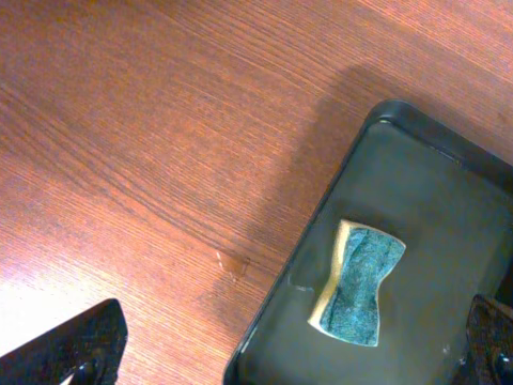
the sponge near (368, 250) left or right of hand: right
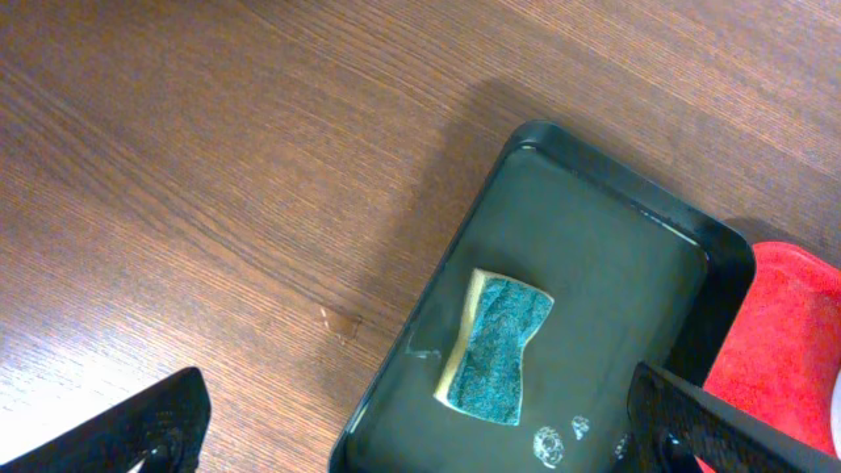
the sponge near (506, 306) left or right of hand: right
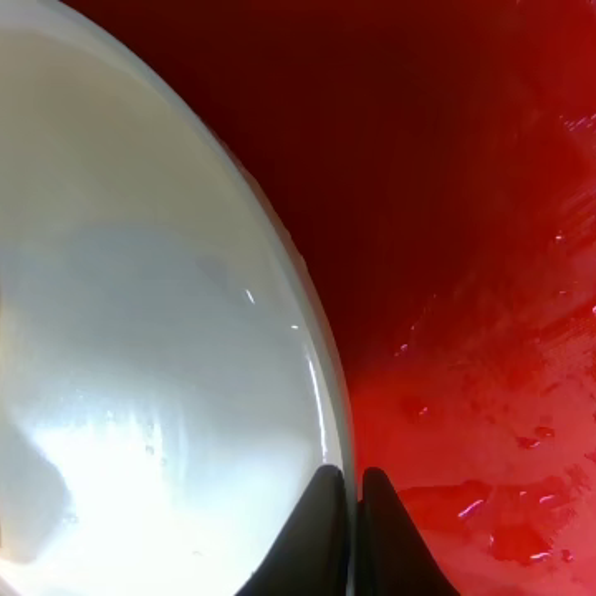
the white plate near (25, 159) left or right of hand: left
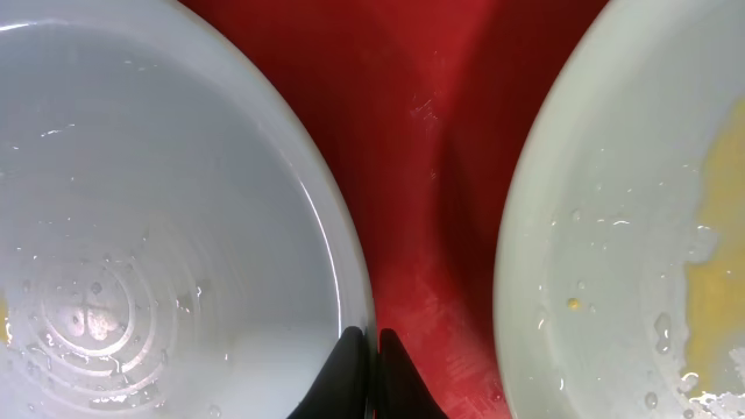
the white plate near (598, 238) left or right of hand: right
